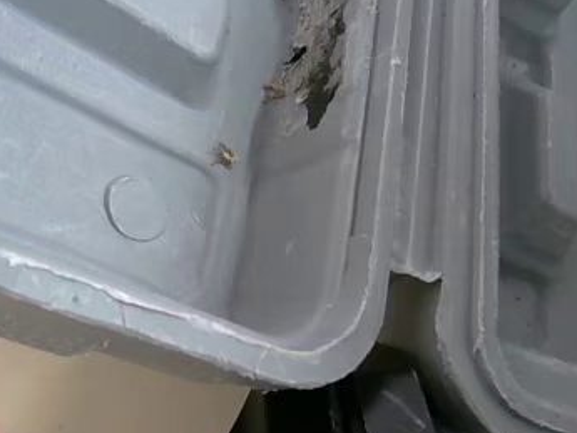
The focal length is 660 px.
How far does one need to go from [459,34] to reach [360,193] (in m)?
0.03

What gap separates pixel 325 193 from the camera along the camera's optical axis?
0.274 ft

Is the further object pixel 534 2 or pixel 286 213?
pixel 534 2

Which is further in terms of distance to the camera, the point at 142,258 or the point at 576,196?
the point at 576,196

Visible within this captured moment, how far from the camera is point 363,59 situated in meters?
0.09

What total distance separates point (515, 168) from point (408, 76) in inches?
1.46

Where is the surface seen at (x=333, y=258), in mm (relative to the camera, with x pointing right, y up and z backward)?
(5, -5, -77)

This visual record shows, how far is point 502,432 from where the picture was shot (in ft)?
0.25

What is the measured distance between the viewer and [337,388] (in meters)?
0.07

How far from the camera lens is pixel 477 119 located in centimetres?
9.2

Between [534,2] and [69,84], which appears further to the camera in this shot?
[534,2]

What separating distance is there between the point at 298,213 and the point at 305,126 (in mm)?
14

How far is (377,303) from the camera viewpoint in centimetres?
7.3

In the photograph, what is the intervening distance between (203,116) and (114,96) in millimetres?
13

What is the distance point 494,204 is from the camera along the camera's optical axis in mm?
87

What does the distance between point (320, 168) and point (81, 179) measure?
0.105 feet

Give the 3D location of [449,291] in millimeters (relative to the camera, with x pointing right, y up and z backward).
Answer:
(19, -9, -79)

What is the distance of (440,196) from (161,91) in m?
0.04

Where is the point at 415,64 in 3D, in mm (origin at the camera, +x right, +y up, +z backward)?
(17, 21, -95)

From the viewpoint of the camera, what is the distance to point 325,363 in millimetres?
67

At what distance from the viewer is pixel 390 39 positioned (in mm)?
93
